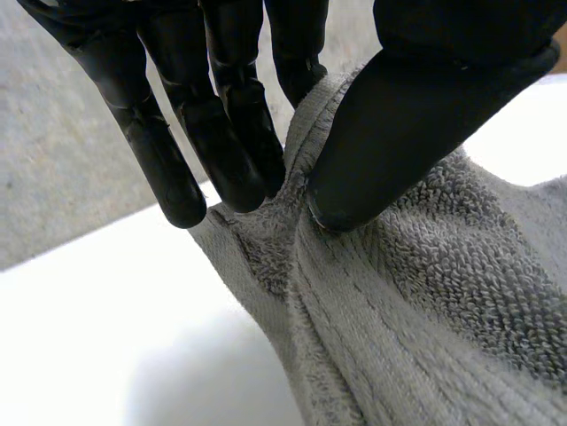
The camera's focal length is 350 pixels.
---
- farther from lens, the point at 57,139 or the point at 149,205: The point at 149,205
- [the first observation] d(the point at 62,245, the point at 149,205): 13.2 cm
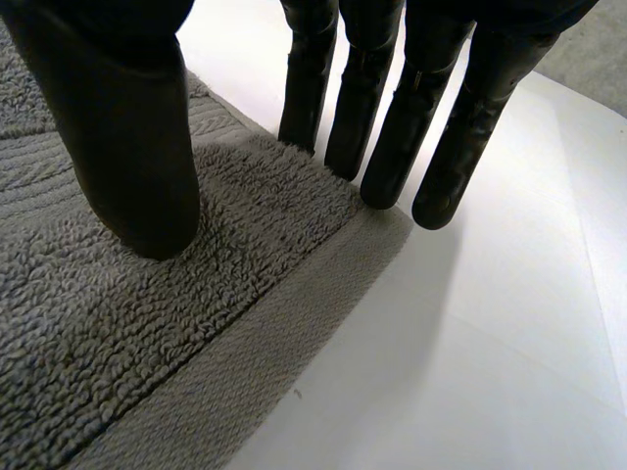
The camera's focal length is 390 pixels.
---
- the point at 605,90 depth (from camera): 51.3 cm
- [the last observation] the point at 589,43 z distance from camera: 49.6 cm
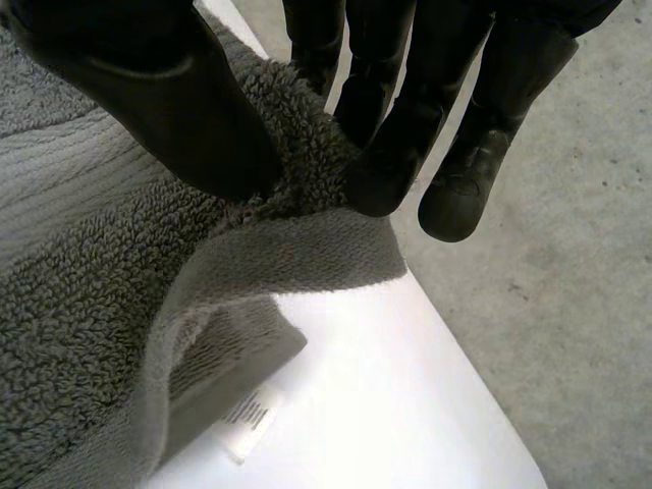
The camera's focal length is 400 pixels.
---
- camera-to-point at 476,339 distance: 55.9 cm
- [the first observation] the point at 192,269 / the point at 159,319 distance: 7.0 cm
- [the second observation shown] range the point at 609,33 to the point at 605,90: 7.0 cm
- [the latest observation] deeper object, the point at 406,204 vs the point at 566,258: The point at 406,204
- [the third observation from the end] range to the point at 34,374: 27.9 cm
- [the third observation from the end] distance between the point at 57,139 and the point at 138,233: 16.9 cm
